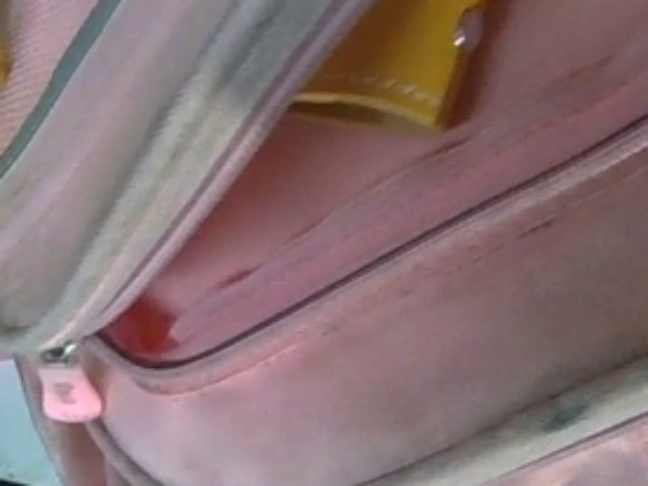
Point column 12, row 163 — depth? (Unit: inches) 6.9 in
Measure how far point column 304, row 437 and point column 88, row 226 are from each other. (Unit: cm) 5.4 cm
